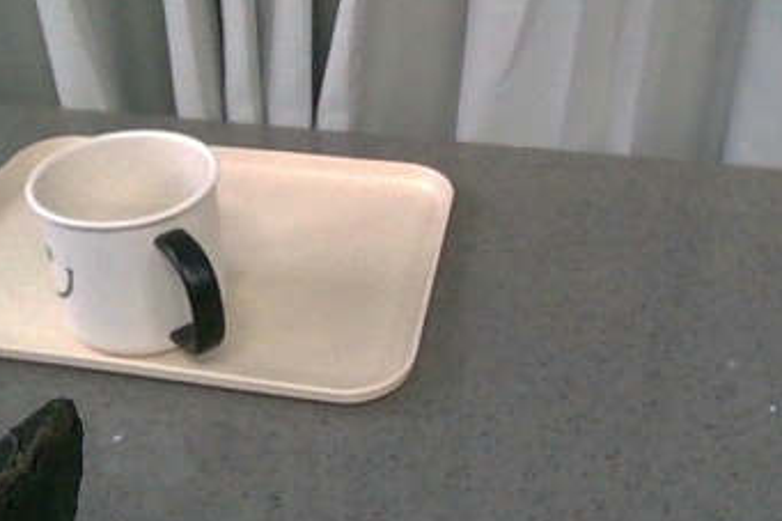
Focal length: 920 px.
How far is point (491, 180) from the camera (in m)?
0.639
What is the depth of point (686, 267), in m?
0.547
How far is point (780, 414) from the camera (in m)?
0.440
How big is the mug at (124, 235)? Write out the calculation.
Actual span: about 11.9 cm
Opposite edges: (119, 134), (131, 354)
Apparent span = sqrt((131 - 119)^2 + (354 - 134)^2) = 220 px
